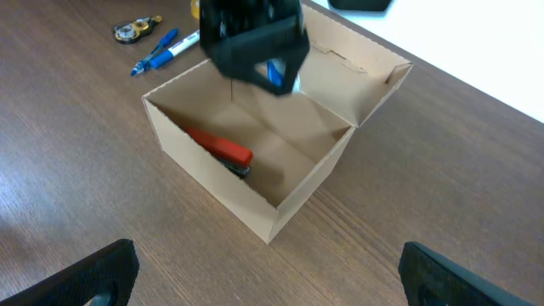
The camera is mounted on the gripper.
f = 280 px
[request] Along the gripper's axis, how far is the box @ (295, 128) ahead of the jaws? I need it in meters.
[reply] Approximately 0.281 m
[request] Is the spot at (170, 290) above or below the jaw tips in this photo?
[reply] Below
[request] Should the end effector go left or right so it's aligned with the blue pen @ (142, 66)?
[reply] Left
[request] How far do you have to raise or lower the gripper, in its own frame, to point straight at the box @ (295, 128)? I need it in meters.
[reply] Down: 0.055 m
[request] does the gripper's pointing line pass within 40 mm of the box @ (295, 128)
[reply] No
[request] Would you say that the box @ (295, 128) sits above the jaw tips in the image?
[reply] Yes
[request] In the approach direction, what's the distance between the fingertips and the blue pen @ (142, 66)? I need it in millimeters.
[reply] Approximately 396 mm
